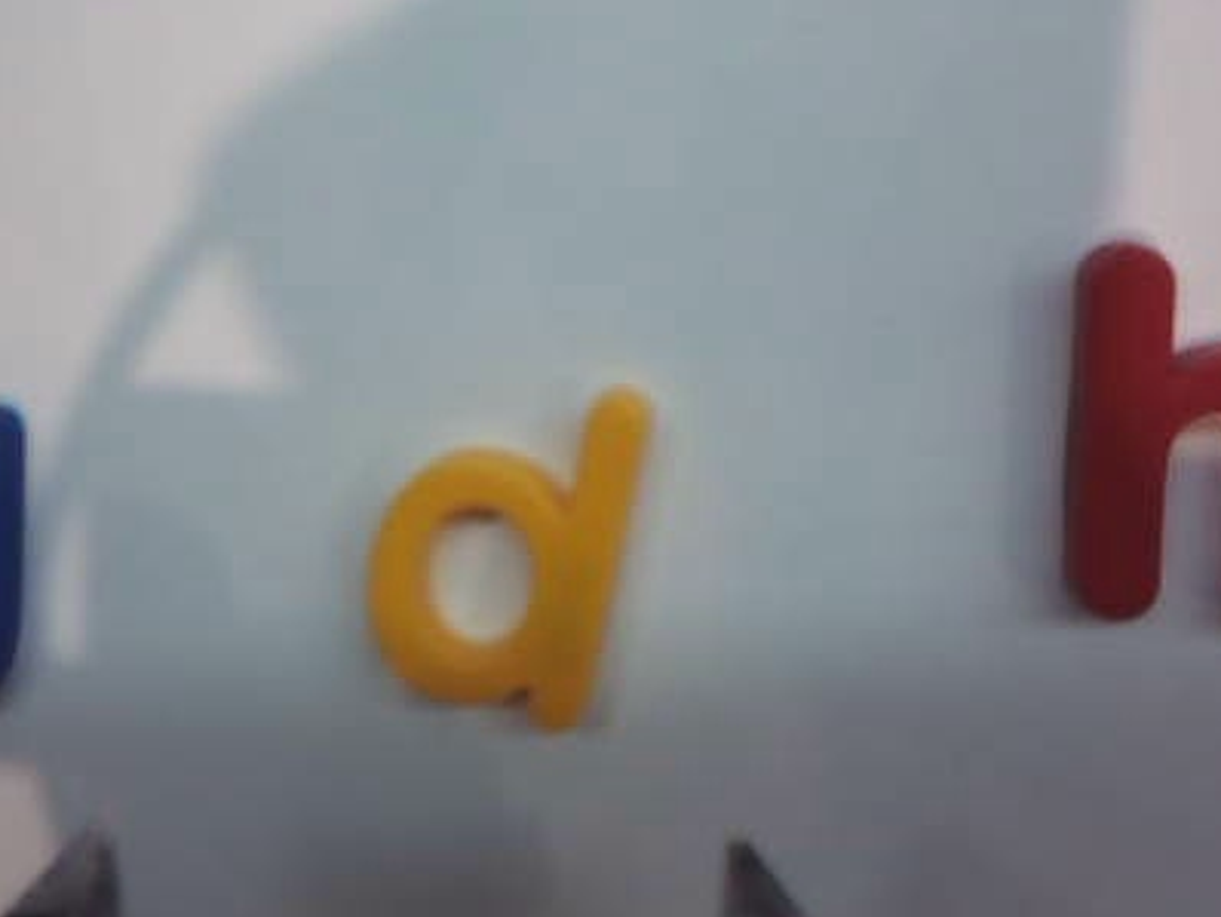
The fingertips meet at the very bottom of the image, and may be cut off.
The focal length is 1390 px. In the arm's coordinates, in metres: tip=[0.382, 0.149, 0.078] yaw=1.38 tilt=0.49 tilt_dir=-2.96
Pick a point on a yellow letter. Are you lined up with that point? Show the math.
Yellow letter: pixel (544, 657)
Spot straight below the gripper: (530, 692)
Gap right in the picture ~ 0.001 m
Gap up in the picture ~ 0.003 m
Picture right, in the arm's axes = (cos(yaw), sin(yaw)) = (cos(1.38), sin(1.38)) = (0.190, 0.982)
Picture up, in the arm's axes = (-sin(yaw), cos(yaw)) = (-0.982, 0.190)
Move = gap right * picture right + gap up * picture up = 0.001 * (0.190, 0.982) + 0.003 * (-0.982, 0.190) = (-0.003, 0.002) m
Goal = tip + move = (0.382, 0.149) + (-0.003, 0.002) = (0.379, 0.151) m
Length of the move = sqrt((-0.003)**2 + 0.002**2) = 0.004 m
Lined up (within 0.02 m)? 0.004 < 0.02, so yes
